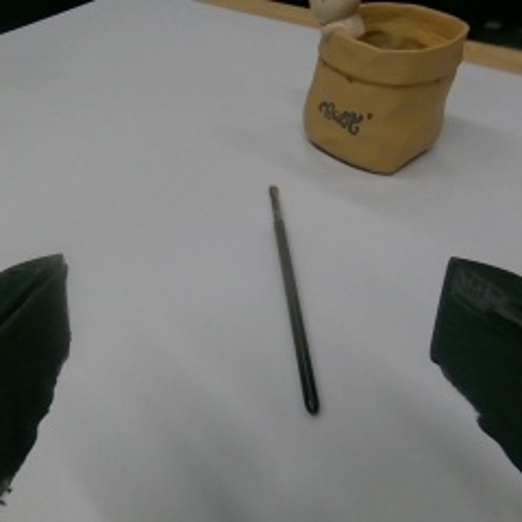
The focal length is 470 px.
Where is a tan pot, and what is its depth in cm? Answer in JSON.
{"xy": [386, 72], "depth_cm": 24.9}
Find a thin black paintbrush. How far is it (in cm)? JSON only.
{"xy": [307, 383], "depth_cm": 19.4}
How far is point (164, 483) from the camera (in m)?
0.17
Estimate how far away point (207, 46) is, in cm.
46.9
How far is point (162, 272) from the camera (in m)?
0.25
